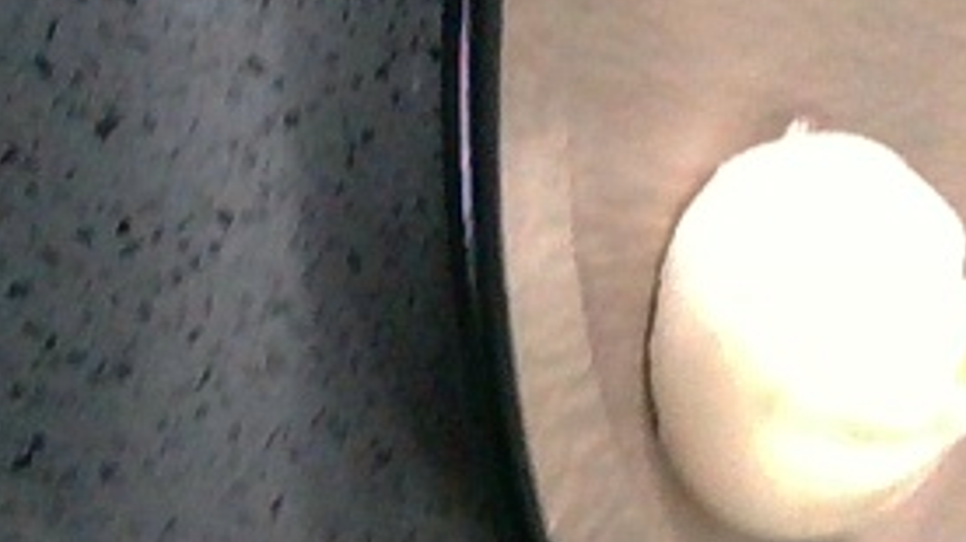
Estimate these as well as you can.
> Imagine arms parked at each side of the frame. Which arm, right or left, would need to stretch more to reach the creamy-white bun?
left
> Sorting detections by x ascending, would the creamy-white bun come after or before an object sitting exactly at the image centre?
after
